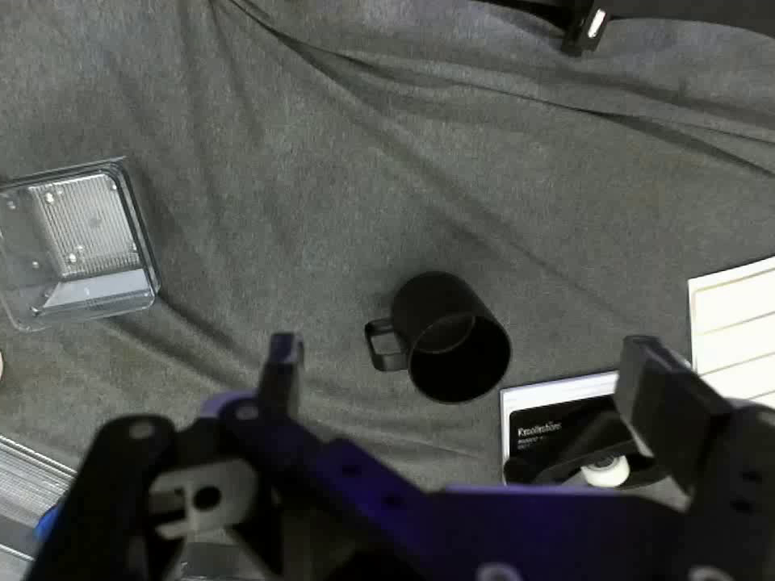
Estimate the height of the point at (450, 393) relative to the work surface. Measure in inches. 3.3
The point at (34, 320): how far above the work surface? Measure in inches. 3.2
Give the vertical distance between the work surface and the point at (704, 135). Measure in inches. 0.0
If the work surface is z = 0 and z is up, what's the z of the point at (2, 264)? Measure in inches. 1.4
